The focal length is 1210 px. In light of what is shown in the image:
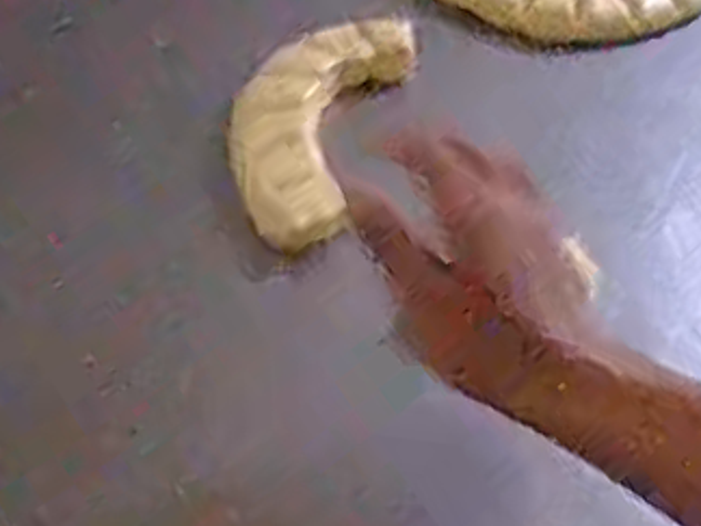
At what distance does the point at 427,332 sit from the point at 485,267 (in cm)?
3.9

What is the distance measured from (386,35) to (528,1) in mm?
118

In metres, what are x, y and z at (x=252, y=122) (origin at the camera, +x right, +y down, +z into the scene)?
(-0.064, -0.093, 0.810)

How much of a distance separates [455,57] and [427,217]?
34.6 cm

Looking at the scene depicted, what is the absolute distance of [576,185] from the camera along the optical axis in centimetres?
82.0

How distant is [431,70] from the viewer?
2.802 ft

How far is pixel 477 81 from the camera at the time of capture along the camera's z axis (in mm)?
862

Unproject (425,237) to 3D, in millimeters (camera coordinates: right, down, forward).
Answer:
(34, -12, 549)

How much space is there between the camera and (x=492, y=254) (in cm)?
53.5

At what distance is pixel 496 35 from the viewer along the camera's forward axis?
2.983 ft

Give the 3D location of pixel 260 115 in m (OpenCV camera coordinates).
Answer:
(-0.058, -0.097, 0.810)

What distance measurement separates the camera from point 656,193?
0.805 m

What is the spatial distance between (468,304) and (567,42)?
0.417m

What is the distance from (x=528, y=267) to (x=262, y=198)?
0.259m

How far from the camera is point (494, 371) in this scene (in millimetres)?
521

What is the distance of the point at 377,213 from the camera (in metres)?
0.560

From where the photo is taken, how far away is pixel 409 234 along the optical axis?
0.551m
